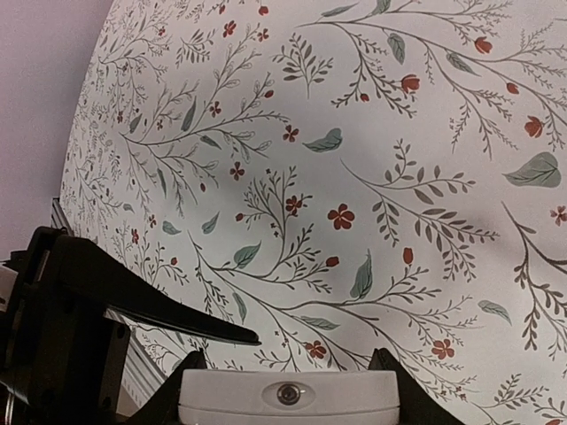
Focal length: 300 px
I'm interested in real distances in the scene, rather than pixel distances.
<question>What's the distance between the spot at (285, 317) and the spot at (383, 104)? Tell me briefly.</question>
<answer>Around 160 mm.</answer>
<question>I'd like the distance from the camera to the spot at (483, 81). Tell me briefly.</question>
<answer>Maybe 135 mm.</answer>
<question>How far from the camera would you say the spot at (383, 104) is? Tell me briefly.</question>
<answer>Somewhere near 170 mm.</answer>
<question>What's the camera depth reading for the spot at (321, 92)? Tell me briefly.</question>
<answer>192 mm.</answer>
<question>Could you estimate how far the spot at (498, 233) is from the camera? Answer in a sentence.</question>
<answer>The camera is 135 mm from the spot at (498, 233).</answer>
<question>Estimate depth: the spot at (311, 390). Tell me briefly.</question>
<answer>Looks like 60 mm.</answer>
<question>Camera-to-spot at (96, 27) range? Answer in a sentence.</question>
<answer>It's roughly 442 mm from the lens.</answer>
